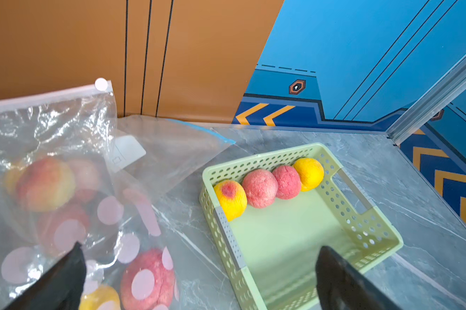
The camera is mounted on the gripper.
Judging by eye, the green basket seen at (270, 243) is forty-one centimetres from the camera.
The left/right gap between the gripper fingers and the green basket measures twelve centimetres right.
